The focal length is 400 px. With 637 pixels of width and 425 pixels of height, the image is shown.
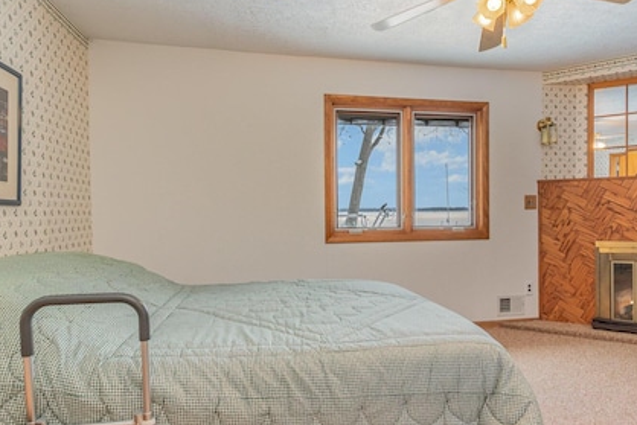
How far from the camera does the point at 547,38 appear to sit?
298cm

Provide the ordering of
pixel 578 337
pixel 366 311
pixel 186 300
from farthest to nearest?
pixel 578 337 > pixel 186 300 > pixel 366 311

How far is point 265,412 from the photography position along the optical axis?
4.07 ft

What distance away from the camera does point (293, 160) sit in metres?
3.39

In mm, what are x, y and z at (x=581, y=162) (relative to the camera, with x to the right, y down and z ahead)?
(2561, -487, 3777)

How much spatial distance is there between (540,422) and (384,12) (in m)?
2.43

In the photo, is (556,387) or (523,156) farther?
(523,156)

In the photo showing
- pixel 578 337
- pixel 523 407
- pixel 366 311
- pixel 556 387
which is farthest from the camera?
pixel 578 337

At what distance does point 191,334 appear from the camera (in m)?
1.44

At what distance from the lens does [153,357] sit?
127cm

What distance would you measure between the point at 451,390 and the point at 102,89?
3169mm

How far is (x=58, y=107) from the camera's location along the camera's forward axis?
2674 mm

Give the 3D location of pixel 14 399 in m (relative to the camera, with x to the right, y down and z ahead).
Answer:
(-0.86, 0.53, 1.19)

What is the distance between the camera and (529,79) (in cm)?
374

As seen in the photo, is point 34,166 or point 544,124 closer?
point 34,166

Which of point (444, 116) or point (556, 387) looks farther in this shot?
point (444, 116)

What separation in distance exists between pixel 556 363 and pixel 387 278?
1407 mm

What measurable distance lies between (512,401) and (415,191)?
2.59 meters

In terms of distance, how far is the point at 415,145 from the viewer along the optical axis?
371 centimetres

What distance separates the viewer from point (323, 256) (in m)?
3.45

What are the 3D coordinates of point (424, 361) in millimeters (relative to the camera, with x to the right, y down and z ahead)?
(350, 489, 1297)

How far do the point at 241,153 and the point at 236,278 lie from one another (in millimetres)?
1022

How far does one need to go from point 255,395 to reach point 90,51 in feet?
9.87
